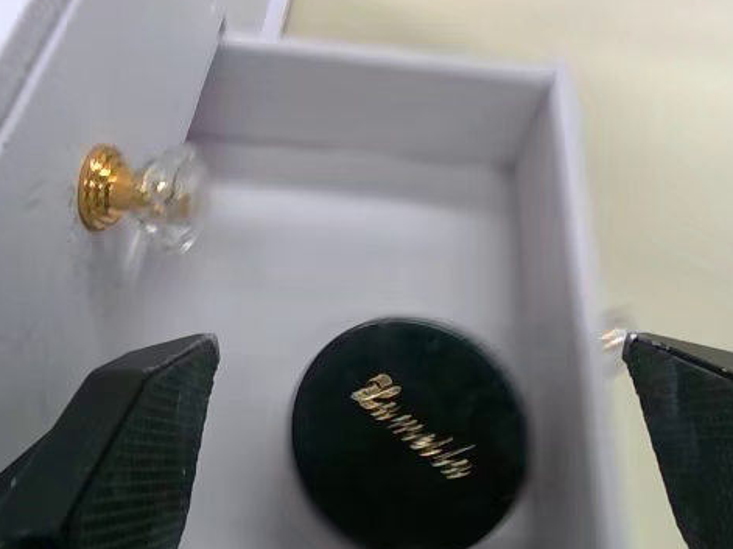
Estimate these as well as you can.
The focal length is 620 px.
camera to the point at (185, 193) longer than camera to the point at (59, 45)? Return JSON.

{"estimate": true}

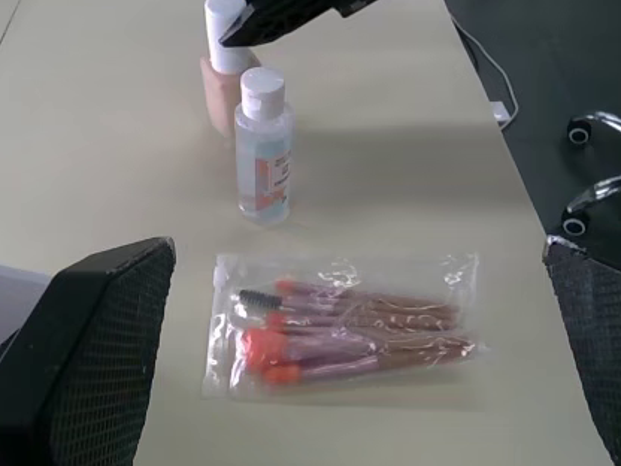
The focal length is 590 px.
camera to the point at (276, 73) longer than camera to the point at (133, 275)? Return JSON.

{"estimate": true}

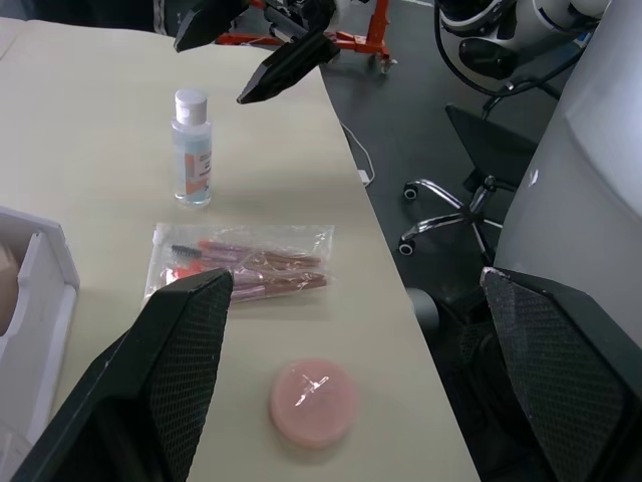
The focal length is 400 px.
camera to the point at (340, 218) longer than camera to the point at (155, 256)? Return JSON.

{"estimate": true}

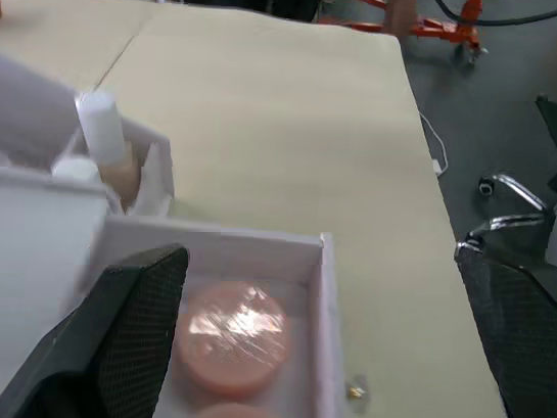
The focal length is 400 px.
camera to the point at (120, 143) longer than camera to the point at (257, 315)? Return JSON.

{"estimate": true}

